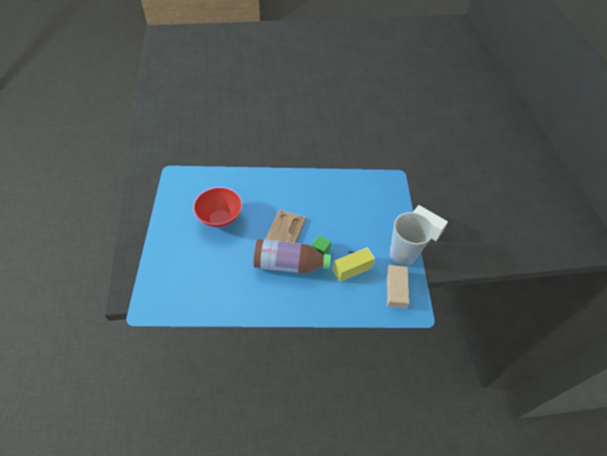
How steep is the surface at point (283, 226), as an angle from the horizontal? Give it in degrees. 1
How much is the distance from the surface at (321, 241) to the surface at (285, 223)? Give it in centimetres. 11
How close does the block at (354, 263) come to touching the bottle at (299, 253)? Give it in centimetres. 1
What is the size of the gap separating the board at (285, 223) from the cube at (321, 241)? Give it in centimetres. 4
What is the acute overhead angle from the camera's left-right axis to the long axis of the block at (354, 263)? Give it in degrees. 26
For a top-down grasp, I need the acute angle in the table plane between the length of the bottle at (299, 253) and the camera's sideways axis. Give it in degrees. 6
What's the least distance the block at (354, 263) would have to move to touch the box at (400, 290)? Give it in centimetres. 3
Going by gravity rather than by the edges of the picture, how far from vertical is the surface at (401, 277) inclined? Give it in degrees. 90
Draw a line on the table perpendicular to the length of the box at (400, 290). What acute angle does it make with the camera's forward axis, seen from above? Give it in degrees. 84
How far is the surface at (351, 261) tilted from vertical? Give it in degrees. 90
